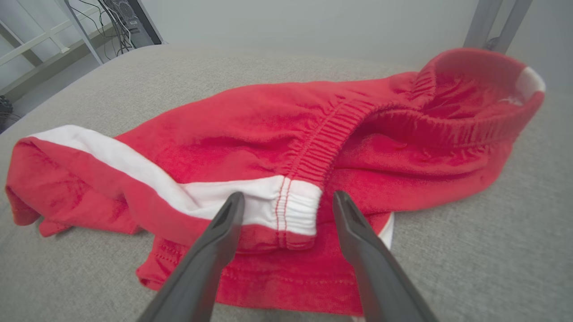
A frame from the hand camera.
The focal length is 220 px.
At what distance from the camera does the spot at (443, 218) appear, in cm? Answer in a sentence.

Its depth is about 12.1 cm.

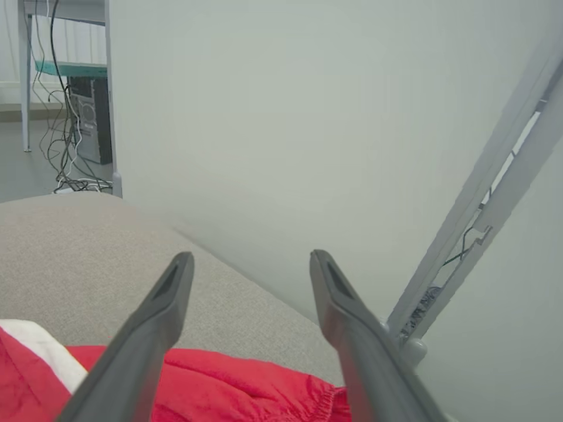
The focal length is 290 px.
At what distance from the camera does the spot at (405, 102) appear, in cm? Answer in a sentence.

Its depth is about 53.6 cm.

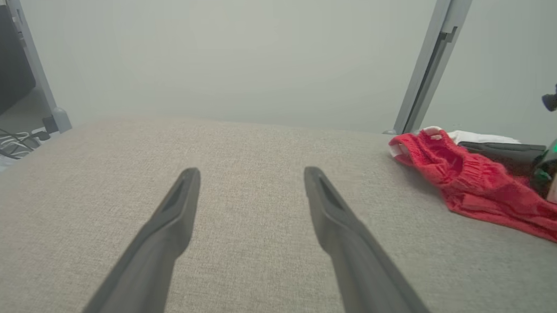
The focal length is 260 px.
At what distance from the camera does the spot at (206, 289) appear, in cm? Answer in a sentence.

Its depth is about 18.3 cm.

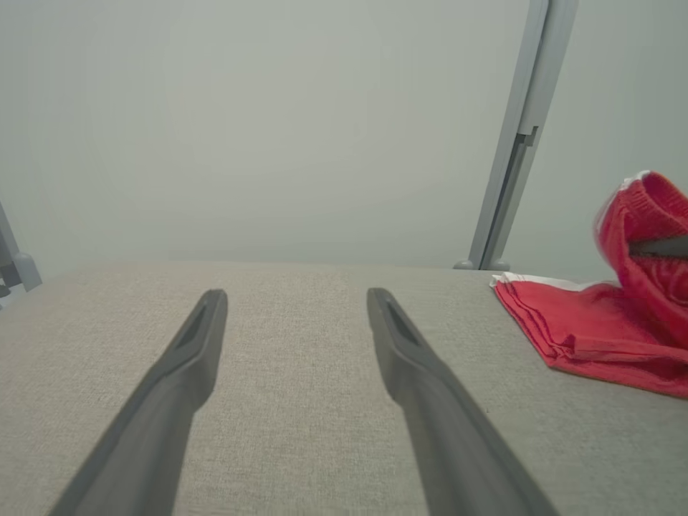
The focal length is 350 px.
At what distance from the camera does the garment near (596, 325) appear, in cm? Answer in a sentence.

Its depth is about 31.6 cm.

